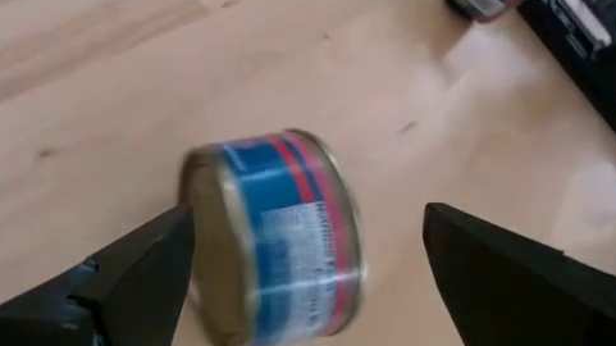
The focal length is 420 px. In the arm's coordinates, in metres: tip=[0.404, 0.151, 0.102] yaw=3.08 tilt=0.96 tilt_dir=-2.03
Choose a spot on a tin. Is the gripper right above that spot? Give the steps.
Tin: at (272, 240)
Going straight down, the gripper lands at: (261, 249)
Gap right in the picture: about 0.003 m
Gap up in the picture: about 0.003 m
Picture right, in the arm's axes = (cos(yaw), sin(yaw)) = (cos(3.08), sin(3.08)) = (-0.998, 0.062)
Picture up, in the arm's axes = (-sin(yaw), cos(yaw)) = (-0.062, -0.998)
Move = gap right * picture right + gap up * picture up = 0.003 * (-0.998, 0.062) + 0.003 * (-0.062, -0.998) = (-0.003, -0.003) m
Target = tip + move = (0.404, 0.151) + (-0.003, -0.003) = (0.401, 0.148) m
Distance to move = sqrt((-0.003)^2 + (-0.003)^2) = 0.004 m
Lined up (within 0.02 m)? 0.004 < 0.02, so yes
